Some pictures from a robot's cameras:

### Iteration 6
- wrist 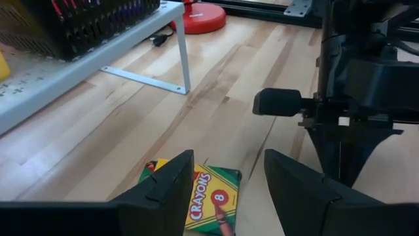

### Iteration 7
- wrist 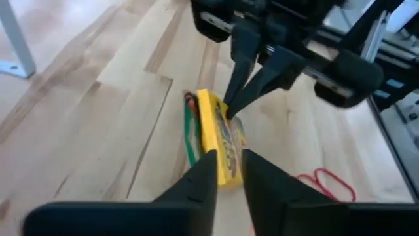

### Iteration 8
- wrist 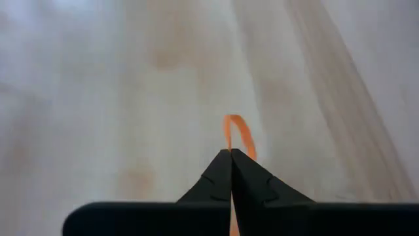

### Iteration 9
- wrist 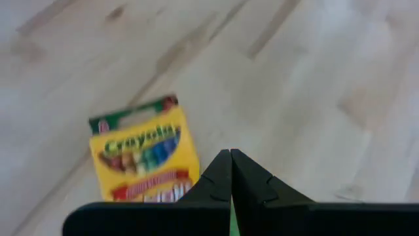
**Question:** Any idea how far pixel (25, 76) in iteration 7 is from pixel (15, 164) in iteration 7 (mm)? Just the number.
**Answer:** 107

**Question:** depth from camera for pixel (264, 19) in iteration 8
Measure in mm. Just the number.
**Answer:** 177

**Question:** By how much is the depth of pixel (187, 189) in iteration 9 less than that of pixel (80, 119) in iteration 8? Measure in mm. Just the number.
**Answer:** 50

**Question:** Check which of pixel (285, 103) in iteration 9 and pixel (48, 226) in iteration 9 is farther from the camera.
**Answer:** pixel (285, 103) in iteration 9

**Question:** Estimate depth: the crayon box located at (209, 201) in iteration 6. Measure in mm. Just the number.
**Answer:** 215

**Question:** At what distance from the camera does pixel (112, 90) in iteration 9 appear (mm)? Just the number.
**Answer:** 171

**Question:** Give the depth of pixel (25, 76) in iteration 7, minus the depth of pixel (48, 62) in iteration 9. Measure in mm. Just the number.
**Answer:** 62

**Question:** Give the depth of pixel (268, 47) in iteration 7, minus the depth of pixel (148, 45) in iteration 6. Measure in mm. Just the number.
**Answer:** -284

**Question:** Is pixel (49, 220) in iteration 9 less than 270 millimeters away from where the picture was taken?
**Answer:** yes

